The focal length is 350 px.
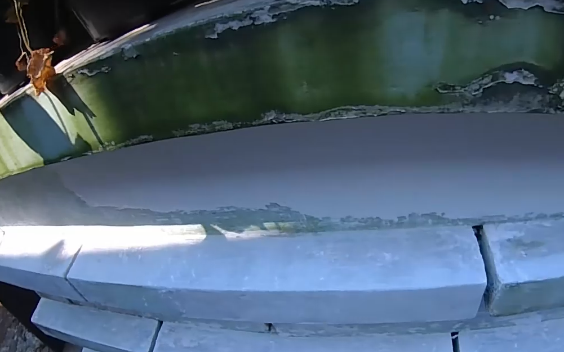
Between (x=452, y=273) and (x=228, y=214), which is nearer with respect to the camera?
(x=452, y=273)

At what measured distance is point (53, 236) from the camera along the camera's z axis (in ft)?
1.898

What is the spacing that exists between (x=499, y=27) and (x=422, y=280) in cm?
26.4

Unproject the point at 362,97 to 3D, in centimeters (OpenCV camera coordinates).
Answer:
(4.6, -4.7, 19.8)

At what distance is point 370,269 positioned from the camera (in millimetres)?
350

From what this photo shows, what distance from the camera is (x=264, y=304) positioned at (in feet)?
1.267

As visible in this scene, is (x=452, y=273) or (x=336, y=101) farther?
(x=452, y=273)

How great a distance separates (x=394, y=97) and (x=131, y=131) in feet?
0.634

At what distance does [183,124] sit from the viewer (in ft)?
0.776

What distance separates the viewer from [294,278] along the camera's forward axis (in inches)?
14.54

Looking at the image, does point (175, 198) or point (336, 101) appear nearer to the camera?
point (336, 101)

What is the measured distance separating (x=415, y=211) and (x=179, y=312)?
0.339 meters

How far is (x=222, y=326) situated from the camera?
64.8 centimetres

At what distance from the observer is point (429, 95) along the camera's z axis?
18.5 cm

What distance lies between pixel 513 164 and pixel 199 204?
383 millimetres

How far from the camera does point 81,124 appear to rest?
25.6 centimetres

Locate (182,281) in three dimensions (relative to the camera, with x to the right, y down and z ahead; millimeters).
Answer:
(-130, 127, 410)

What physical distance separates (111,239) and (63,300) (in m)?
0.537

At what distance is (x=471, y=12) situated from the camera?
148mm

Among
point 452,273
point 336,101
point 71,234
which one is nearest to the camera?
point 336,101

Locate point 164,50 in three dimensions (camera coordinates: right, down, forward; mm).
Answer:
(-77, -79, 202)

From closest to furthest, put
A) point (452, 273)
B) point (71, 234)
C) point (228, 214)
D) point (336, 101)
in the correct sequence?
point (336, 101) < point (452, 273) < point (228, 214) < point (71, 234)

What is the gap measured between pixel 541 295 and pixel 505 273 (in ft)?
0.201
